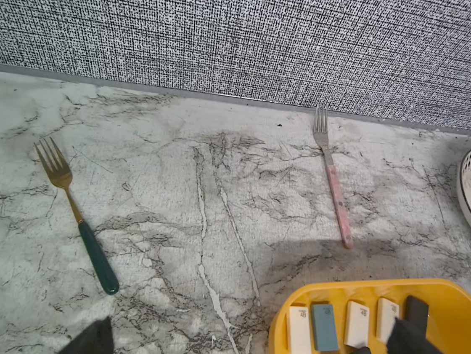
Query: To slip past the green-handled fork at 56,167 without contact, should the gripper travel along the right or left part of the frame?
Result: Right.
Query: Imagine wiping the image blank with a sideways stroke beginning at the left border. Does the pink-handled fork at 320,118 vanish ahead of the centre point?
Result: No.
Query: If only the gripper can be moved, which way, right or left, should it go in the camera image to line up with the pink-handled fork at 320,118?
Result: Right.
